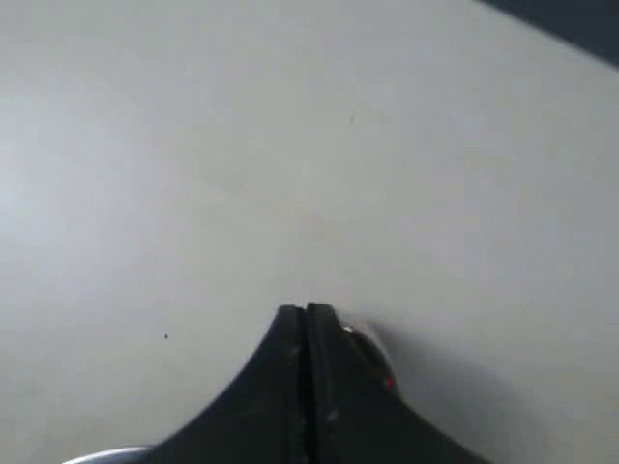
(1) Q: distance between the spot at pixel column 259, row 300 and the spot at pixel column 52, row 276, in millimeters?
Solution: 126
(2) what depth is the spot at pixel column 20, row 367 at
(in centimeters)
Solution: 27.9
